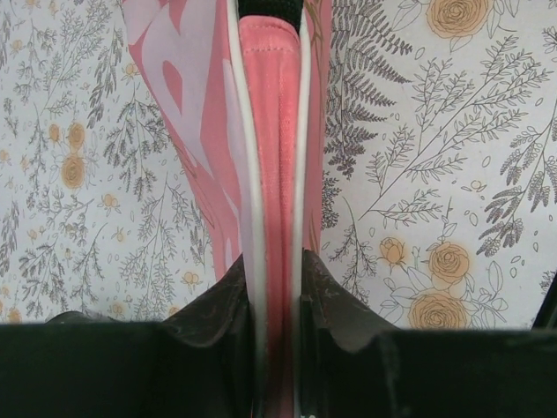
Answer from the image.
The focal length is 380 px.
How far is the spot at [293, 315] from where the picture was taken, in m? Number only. 0.093
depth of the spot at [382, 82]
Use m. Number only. 0.279
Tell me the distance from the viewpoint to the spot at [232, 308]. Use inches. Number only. 3.6
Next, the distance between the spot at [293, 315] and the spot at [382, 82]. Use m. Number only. 0.233
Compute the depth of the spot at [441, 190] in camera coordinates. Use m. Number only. 0.263
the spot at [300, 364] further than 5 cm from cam Yes
